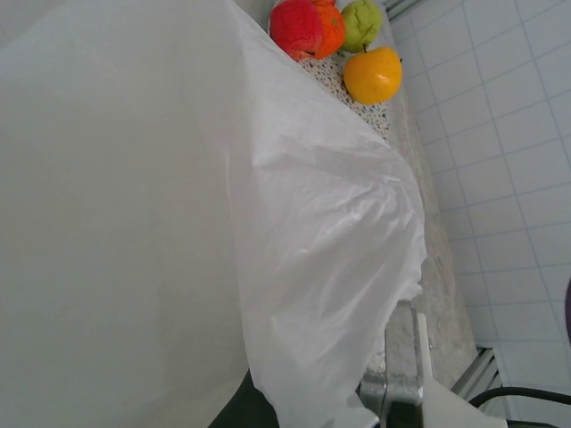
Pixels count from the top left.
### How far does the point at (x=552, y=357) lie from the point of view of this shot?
I'd estimate 61.8 centimetres.

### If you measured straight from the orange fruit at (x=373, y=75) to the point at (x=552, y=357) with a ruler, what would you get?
Straight line: 59.0 centimetres.

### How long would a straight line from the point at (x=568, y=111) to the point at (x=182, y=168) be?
Roughly 63.3 centimetres in a straight line.

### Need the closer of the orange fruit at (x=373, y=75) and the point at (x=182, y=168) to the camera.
Should be the point at (x=182, y=168).

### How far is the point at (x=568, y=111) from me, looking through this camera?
Around 57.0 centimetres.

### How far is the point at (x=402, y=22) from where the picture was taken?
74.5 centimetres from the camera.

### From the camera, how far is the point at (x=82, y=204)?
About 23.7 centimetres.

